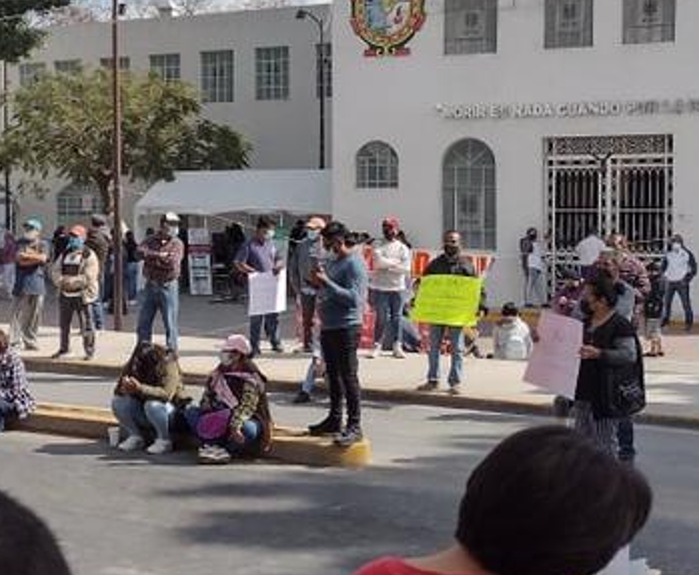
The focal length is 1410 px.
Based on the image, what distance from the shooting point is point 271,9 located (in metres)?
39.3

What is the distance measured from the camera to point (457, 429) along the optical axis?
13.1 metres

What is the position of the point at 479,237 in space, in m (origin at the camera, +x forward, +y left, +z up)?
(26.73, -2.44, 0.95)

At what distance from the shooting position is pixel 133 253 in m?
27.1

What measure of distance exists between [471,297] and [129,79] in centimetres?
2172

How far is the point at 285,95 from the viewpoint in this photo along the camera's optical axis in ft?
129

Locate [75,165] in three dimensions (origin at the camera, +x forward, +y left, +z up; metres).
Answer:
(32.74, 6.43, 2.86)

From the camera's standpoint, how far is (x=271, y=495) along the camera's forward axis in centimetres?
992

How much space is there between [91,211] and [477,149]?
16.2 m

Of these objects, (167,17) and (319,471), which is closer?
(319,471)

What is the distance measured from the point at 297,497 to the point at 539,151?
55.9ft

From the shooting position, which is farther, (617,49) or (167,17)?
(167,17)

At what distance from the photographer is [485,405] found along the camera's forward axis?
47.6ft

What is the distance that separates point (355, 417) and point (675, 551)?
3537mm

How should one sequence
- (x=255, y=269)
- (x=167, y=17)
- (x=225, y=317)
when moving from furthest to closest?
(x=167, y=17) → (x=225, y=317) → (x=255, y=269)

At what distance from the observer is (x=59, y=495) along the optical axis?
9.82 metres

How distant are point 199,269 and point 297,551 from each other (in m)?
22.0

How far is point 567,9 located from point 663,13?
173 cm

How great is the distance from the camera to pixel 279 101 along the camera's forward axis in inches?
1545

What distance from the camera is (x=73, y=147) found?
3254cm

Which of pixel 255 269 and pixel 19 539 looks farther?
pixel 255 269

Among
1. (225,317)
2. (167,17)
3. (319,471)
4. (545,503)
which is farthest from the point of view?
(167,17)

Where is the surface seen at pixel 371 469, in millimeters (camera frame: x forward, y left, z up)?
(11003, -165, -1406)
